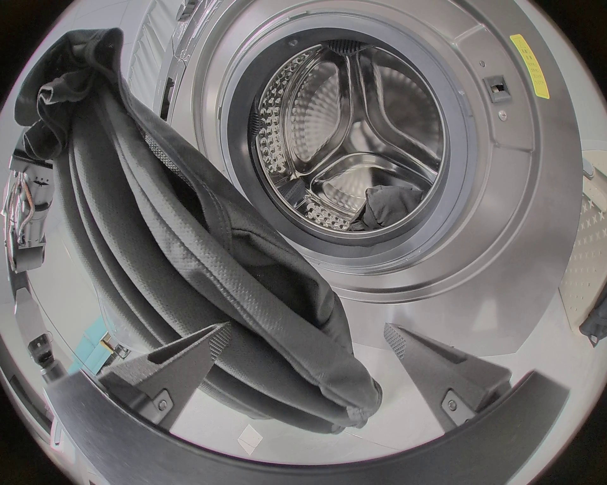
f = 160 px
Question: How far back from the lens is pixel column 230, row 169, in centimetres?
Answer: It's 24.4 cm away.

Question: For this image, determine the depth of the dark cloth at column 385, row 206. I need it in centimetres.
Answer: 28.3 cm, roughly.

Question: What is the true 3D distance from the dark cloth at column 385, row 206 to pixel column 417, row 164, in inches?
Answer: I get 7.1 in.

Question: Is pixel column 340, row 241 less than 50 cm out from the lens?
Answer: yes

